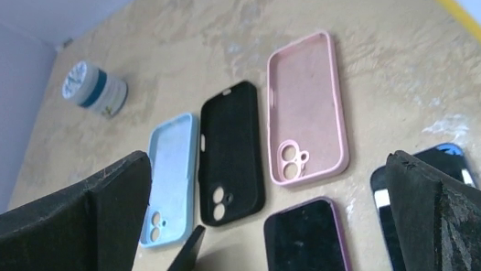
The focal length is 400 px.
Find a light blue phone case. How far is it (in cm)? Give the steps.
Pixel: (172, 151)
Endpoints: (165, 244), (177, 116)
Size in the image = √((177 - 165)² + (244 - 116)²) = 129 px
Physical size ≈ 15.3 cm
Distance = focal length × physical size / size in the image = 400 × 15.3 / 129 = 47.4 cm
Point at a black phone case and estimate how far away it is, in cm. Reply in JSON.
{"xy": [231, 160], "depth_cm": 40.9}
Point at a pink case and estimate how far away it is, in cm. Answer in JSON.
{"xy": [306, 126], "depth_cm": 36.9}
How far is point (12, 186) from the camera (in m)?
0.757
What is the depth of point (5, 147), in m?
0.771
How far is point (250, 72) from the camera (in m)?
0.454
